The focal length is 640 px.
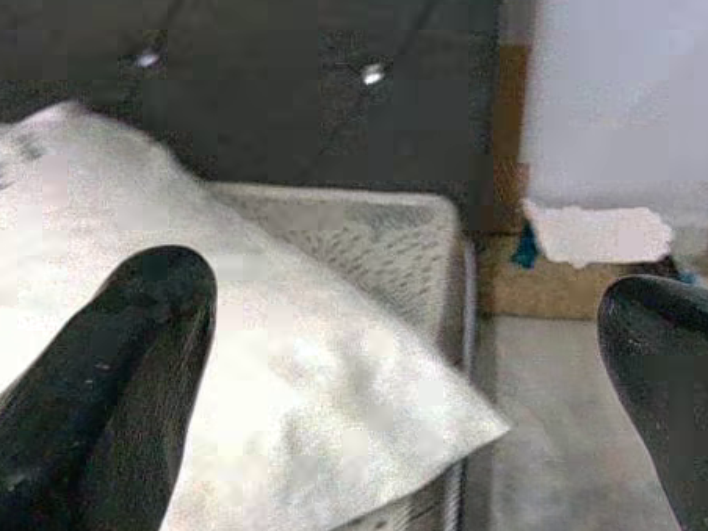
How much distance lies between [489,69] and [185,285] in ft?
2.187

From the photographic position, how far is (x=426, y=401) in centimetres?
44.0

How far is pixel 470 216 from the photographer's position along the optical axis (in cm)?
82.7

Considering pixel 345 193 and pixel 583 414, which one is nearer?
pixel 345 193

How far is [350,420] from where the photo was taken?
419 mm

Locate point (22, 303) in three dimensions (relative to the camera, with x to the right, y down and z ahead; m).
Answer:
(-0.225, 0.026, 0.441)

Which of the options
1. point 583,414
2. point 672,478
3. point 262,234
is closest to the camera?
point 672,478

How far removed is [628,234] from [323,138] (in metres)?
0.644

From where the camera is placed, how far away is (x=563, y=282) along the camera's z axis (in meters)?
1.107

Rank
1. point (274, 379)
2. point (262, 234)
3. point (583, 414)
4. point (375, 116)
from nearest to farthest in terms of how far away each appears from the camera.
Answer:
point (274, 379)
point (262, 234)
point (375, 116)
point (583, 414)

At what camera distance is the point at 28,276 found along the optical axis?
1.504 feet

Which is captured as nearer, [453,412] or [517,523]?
[453,412]

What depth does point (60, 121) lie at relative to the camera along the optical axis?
67.5 centimetres

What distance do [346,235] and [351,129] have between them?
0.136 m

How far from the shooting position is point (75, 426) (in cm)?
6.2

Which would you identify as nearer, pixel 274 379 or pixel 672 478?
pixel 672 478

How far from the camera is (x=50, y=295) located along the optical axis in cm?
44.1

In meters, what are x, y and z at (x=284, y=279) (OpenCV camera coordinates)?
(-0.049, 0.010, 0.457)

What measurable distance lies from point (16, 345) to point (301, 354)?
18.4cm

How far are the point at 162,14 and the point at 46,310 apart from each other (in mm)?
434

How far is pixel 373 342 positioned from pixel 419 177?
0.400 metres

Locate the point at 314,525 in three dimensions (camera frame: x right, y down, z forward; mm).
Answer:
(-27, 175, 434)

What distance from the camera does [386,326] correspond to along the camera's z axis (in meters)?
0.451
